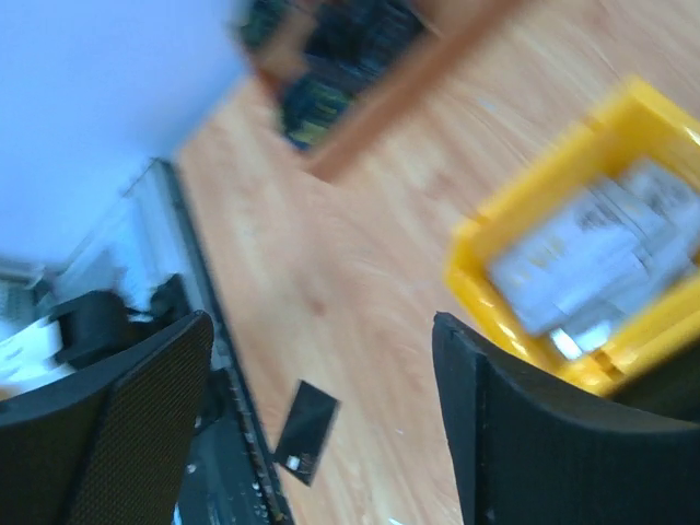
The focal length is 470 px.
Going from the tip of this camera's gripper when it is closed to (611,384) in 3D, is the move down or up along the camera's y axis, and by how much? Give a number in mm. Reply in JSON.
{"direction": "down", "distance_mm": 46}

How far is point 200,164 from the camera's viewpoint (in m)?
0.63

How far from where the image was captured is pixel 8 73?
0.53 metres

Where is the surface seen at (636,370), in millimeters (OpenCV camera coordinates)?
(150, 57, 249)

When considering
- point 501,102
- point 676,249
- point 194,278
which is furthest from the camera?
point 194,278

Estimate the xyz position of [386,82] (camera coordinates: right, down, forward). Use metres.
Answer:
(0.033, -0.161, 0.419)

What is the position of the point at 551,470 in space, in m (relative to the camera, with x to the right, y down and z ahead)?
(0.028, 0.029, 0.065)

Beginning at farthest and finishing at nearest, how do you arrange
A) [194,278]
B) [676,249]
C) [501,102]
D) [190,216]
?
[190,216]
[194,278]
[501,102]
[676,249]

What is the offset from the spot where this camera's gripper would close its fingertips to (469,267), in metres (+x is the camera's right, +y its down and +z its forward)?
(0.098, -0.015, 0.202)

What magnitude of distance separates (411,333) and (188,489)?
316mm

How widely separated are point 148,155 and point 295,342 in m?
0.41

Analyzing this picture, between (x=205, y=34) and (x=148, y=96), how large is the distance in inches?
4.55

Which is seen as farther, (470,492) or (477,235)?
(477,235)

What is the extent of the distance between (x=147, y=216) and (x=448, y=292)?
1.561 feet

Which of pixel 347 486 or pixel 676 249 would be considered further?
pixel 347 486

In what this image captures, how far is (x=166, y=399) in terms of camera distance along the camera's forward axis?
0.11 m

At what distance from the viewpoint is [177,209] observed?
65.3cm

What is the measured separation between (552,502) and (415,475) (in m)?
0.35

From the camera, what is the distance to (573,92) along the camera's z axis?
375 mm

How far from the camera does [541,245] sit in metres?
0.34

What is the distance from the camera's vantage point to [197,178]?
2.054 ft

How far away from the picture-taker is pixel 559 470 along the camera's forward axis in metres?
0.06

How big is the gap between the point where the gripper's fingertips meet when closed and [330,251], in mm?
329

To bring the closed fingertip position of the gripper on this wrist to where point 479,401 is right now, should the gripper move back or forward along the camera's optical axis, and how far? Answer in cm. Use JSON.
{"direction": "back", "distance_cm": 5.2}

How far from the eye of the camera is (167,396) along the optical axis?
0.351 feet

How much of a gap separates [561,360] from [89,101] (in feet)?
2.03

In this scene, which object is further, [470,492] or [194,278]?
[194,278]
